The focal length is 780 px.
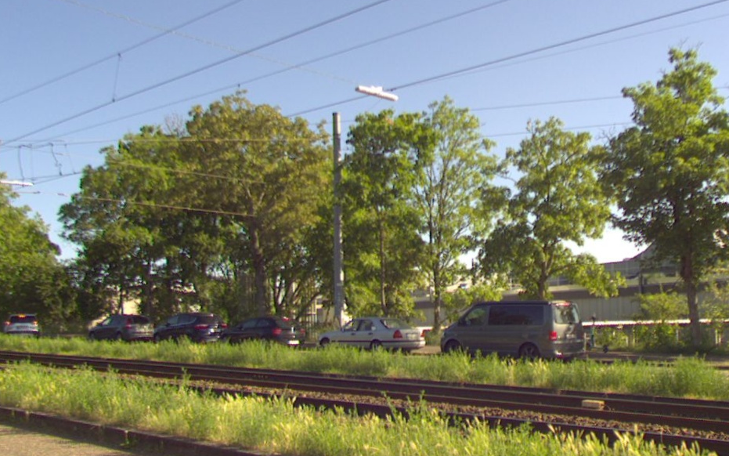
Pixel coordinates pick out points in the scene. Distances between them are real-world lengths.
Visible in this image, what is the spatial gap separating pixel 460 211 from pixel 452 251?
215 cm

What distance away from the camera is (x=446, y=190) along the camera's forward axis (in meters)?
41.1

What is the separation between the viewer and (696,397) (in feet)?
39.2

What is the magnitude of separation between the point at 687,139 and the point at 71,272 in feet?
177

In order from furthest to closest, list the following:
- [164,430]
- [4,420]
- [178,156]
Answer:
[178,156] → [4,420] → [164,430]

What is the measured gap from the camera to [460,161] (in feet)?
137

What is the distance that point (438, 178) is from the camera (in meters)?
39.7

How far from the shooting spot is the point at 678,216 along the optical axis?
1018 inches

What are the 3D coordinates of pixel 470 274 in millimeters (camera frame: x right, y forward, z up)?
(4814, 35036, -2050)

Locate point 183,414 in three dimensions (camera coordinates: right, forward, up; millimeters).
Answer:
(-1983, 8634, -2009)

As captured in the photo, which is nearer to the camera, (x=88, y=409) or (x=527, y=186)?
(x=88, y=409)

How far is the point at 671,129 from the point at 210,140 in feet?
87.4

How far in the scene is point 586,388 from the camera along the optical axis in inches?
534

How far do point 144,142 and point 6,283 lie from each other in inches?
993

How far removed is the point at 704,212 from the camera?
24.4 metres

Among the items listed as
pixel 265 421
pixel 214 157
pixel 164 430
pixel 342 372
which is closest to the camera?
pixel 265 421

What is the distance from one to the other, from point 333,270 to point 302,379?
80.9ft

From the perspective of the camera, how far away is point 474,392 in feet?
45.6

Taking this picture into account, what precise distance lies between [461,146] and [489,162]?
310 centimetres

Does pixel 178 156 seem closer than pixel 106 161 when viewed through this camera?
Yes

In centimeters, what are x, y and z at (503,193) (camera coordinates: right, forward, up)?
(659, 3671, 155)

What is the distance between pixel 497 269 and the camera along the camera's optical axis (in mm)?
33743
